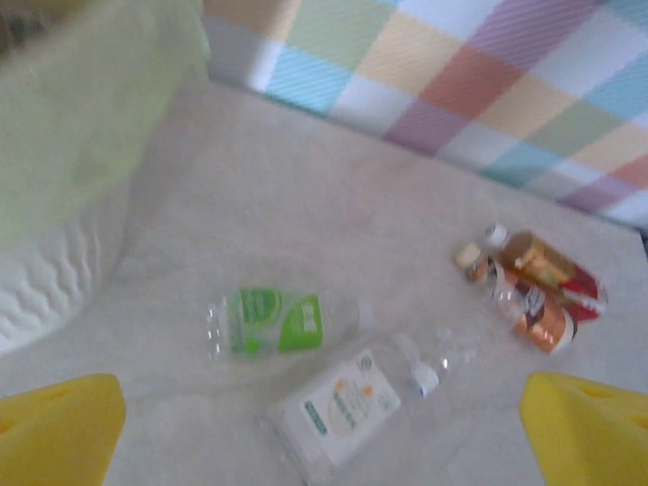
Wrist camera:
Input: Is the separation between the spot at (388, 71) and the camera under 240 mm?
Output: No
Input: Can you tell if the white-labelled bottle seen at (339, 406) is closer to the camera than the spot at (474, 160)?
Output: Yes
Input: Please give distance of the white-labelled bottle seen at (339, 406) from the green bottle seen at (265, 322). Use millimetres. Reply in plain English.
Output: Around 97 mm.
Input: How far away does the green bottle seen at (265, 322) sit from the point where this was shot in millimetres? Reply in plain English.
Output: Depth: 338 mm.
